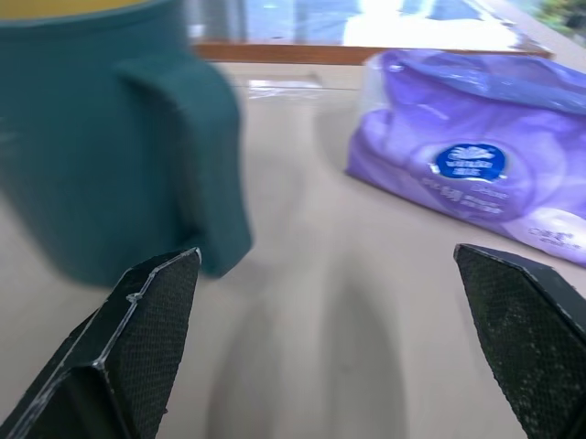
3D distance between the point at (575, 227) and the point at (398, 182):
3 in
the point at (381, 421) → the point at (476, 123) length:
5 in
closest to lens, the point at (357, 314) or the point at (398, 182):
the point at (357, 314)
